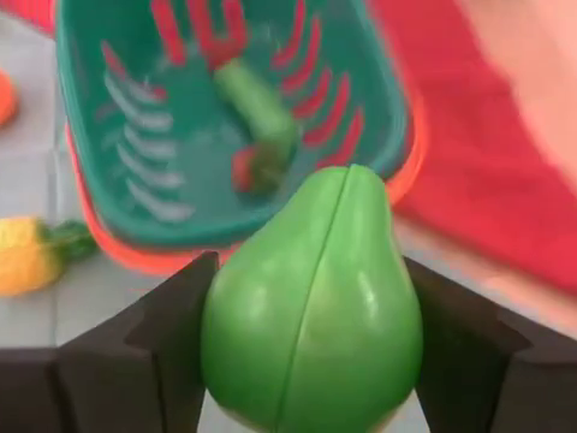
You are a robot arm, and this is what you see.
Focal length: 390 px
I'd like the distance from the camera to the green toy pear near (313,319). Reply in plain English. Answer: The green toy pear near (313,319) lies at roughly 2.9 inches from the camera.
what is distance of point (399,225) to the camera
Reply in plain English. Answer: The photo places point (399,225) at a depth of 10.6 inches.
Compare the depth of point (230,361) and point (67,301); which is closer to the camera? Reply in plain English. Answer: Looking at point (230,361) and point (67,301), the camera sits closer to point (230,361).
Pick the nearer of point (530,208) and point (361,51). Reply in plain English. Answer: Between point (361,51) and point (530,208), the nearer to the camera turns out to be point (361,51).
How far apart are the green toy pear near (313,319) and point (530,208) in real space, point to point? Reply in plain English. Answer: The straight-line distance between the green toy pear near (313,319) and point (530,208) is 9.9 inches.
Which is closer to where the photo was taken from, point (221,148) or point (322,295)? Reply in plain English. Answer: For point (221,148) versus point (322,295), closer to the camera is point (322,295).
